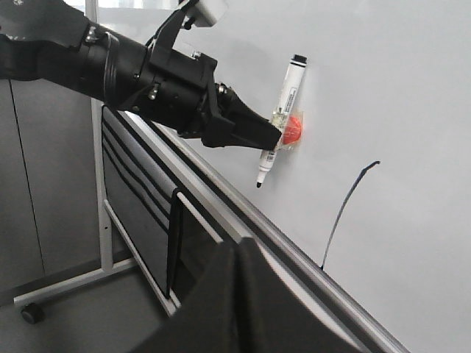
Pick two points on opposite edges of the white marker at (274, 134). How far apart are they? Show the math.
True size ~ 14.6 cm
Opposite edges: (258, 187), (300, 55)
Apparent size = sqrt((300 - 258)**2 + (187 - 55)**2) = 139 px
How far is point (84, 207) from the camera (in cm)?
109.4
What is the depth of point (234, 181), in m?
0.475
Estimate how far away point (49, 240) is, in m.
1.088
